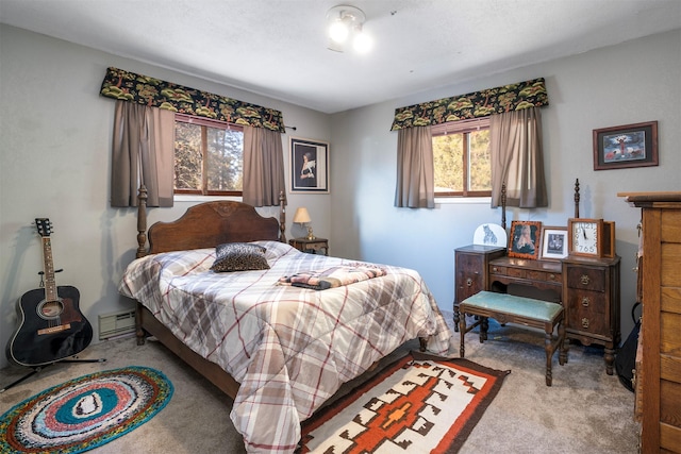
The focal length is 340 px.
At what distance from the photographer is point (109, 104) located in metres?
2.99

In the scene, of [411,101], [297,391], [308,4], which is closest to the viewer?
[297,391]

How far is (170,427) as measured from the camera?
1.85 meters

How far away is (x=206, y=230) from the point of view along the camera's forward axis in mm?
3434

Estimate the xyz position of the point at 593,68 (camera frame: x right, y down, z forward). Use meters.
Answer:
(2.20, -1.38, 2.93)

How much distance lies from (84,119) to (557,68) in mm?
4225

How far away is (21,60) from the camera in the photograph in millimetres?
2576

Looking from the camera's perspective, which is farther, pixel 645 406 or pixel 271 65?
pixel 271 65

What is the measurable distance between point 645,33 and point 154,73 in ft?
13.9

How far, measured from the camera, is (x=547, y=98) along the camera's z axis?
3.13m

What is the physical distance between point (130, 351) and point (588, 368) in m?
3.63

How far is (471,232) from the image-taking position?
367 cm

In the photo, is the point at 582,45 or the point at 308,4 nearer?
the point at 308,4

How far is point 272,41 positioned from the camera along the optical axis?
109 inches

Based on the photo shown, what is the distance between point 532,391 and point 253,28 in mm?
3225

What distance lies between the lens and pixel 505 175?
11.0 feet

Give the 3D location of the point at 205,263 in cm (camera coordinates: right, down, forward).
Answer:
(-119, 32, 296)

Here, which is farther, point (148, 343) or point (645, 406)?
point (148, 343)

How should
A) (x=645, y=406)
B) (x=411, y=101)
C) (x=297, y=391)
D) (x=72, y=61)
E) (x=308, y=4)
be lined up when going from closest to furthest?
1. (x=645, y=406)
2. (x=297, y=391)
3. (x=308, y=4)
4. (x=72, y=61)
5. (x=411, y=101)

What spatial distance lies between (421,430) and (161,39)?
3363 mm

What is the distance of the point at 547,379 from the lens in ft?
7.36

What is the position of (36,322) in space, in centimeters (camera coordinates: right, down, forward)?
(-215, 68, 238)

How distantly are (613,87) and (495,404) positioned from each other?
9.06ft
